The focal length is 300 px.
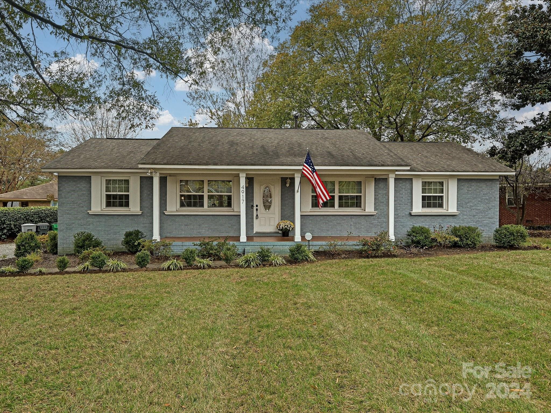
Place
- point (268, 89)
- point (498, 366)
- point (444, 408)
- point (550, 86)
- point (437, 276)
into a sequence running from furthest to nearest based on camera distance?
point (268, 89)
point (550, 86)
point (437, 276)
point (498, 366)
point (444, 408)

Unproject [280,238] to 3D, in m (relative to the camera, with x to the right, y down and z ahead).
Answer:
(0.18, 1.17, 10.80)

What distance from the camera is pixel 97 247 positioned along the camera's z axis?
9914mm

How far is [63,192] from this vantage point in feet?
36.0

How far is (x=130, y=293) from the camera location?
6.20m

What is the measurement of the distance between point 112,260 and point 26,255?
10.9 feet

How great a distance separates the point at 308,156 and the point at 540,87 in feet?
40.9

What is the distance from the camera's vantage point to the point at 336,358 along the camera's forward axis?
11.8 feet

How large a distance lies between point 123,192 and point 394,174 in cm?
1020

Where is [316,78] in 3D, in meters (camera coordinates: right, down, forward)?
(2.59, -8.15, 18.81)

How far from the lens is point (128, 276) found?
24.9 feet

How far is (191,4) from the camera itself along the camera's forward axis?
627cm

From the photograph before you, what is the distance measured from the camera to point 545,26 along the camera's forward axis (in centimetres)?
1352

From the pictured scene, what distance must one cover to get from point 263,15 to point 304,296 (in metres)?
5.95

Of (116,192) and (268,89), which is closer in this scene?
(116,192)

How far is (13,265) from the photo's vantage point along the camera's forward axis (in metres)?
8.98

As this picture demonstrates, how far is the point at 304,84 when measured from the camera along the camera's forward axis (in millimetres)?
18969

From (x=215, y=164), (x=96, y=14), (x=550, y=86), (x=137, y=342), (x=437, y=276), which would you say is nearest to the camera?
(x=137, y=342)

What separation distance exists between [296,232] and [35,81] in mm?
8232

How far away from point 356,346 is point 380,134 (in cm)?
1821

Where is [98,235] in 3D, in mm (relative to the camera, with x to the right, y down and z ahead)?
(-6616, 1104, 11078)

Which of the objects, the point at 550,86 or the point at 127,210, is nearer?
the point at 127,210

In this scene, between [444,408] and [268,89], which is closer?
[444,408]
